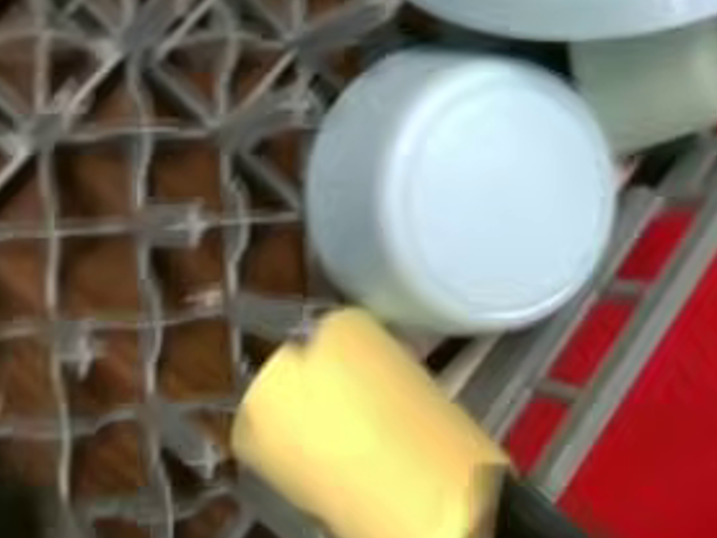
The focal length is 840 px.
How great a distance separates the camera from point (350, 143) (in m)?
0.307

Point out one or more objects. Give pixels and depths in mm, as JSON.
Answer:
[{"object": "cup", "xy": [371, 446], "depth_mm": 287}]

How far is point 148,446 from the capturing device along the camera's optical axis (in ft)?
1.115

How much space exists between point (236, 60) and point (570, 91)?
0.131m

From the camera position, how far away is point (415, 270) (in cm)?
29.5

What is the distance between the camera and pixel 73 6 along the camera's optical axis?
0.312 m

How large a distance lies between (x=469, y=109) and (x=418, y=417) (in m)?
0.107

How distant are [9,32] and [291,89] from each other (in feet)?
0.379

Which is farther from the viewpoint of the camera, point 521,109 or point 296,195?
point 296,195

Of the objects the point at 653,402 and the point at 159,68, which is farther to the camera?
the point at 653,402

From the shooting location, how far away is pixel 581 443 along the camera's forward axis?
12.72 inches

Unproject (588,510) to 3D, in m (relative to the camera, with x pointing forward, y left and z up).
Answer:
(0.448, -0.115, -0.121)

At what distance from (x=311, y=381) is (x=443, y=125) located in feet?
0.326

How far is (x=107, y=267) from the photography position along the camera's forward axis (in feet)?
1.099

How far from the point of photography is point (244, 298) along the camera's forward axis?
1.110 ft

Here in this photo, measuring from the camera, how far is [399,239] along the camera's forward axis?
0.291 meters

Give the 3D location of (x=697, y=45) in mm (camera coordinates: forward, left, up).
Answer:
(316, -123, 82)

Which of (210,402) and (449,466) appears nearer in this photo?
(449,466)
